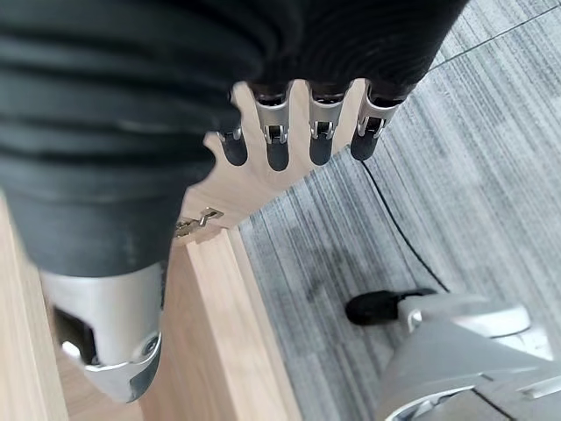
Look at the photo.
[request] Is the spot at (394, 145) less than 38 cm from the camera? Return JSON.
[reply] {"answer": false}
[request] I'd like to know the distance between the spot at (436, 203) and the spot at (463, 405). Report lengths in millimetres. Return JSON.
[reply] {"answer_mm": 510}
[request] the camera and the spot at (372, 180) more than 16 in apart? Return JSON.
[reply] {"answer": true}
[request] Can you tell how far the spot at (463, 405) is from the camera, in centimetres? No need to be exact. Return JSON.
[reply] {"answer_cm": 15}
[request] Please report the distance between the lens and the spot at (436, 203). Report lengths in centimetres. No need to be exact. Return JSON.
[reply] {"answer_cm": 57}
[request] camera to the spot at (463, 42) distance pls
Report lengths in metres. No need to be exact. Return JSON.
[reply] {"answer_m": 0.58}
